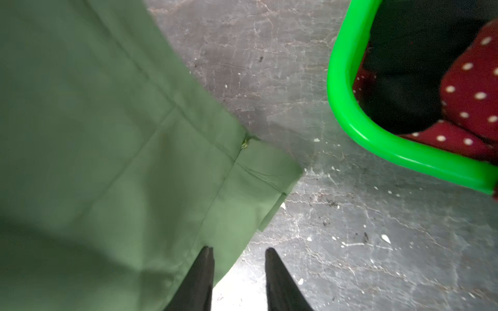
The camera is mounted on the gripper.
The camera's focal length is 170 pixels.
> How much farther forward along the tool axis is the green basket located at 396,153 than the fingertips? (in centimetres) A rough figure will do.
5 centimetres
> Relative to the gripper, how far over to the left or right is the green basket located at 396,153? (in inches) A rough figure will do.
4 inches to the right
